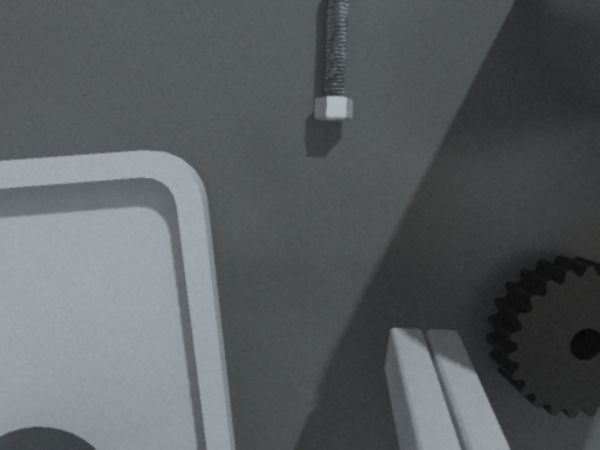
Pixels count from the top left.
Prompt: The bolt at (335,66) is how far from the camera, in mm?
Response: 120

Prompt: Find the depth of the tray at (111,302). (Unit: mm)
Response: 129

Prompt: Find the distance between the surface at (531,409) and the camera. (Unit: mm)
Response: 150

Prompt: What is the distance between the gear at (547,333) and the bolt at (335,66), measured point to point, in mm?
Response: 100

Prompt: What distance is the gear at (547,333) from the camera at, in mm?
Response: 131

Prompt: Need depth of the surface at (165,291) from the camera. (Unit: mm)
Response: 130

